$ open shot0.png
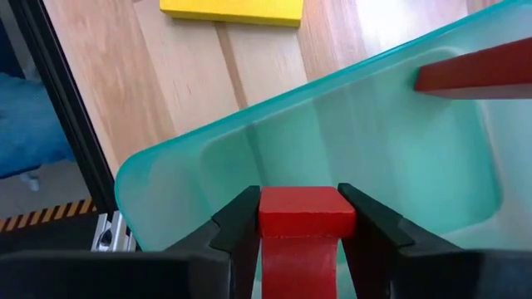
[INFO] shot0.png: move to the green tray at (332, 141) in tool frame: 1.0in to the right, 0.2in up, 2.2in forward
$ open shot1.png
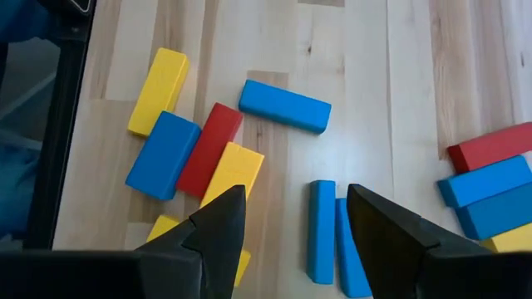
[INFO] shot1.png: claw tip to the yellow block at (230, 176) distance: 3.7in
